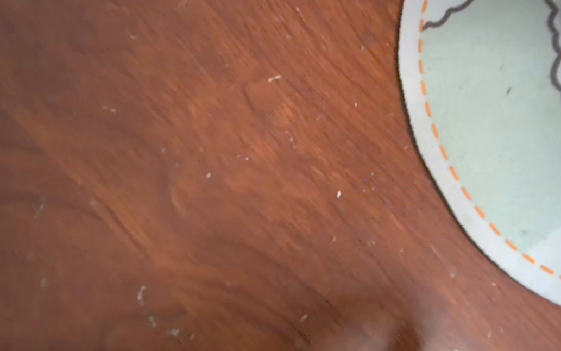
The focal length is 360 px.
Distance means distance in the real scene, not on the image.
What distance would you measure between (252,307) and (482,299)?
7.7 centimetres

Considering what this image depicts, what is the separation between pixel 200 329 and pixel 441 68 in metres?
0.11

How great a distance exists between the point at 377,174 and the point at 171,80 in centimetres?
7.2

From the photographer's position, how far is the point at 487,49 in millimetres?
118

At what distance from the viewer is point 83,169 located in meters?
0.11

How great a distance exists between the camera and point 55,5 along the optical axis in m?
0.12

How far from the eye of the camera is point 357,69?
0.13 meters

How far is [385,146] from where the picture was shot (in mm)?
123

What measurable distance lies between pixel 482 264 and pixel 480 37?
75 mm

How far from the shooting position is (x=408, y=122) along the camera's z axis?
0.411ft

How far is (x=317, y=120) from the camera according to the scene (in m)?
0.12

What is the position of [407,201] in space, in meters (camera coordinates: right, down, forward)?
(0.044, 0.009, 0.120)

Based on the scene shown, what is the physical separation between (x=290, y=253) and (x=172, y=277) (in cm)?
3.4

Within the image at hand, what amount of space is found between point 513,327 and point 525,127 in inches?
2.56

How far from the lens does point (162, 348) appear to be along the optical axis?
0.11m

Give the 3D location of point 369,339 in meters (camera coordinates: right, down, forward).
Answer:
(0.028, 0.048, 0.112)

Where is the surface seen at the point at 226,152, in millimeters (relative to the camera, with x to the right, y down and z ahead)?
(-16, -7, 118)

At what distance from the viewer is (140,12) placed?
12.3cm
